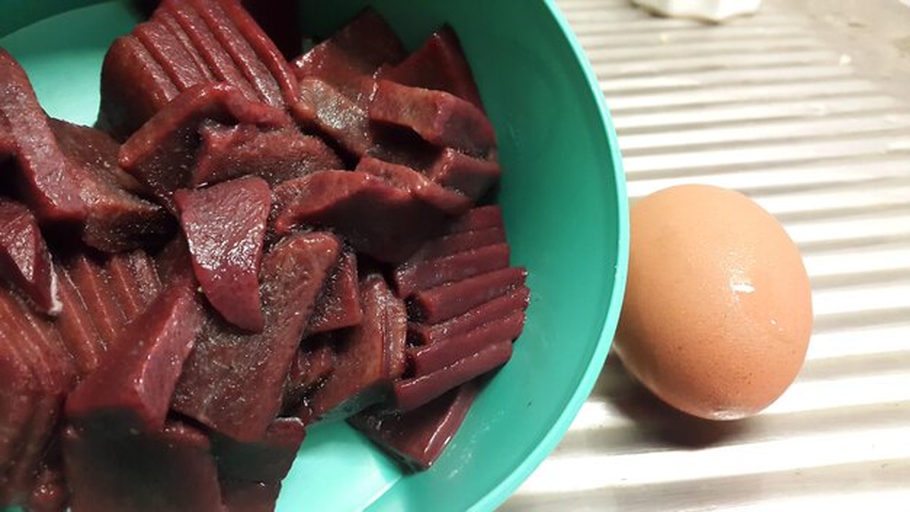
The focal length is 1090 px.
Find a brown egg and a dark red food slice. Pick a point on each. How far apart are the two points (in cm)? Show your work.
Brown egg: pixel (714, 301), depth ≈ 25.0 cm
Dark red food slice: pixel (265, 357), depth ≈ 21.4 cm
Gap across the image ≈ 9.7 cm
Depth gap = 25.0 − 21.4 = 3.6 cm
Total distance = √(gap across the image² + depth gap²) = √(9.7² + 3.6²) = 10.3 cm
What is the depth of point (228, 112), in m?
0.221
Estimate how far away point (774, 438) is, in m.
0.274
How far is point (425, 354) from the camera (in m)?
0.232
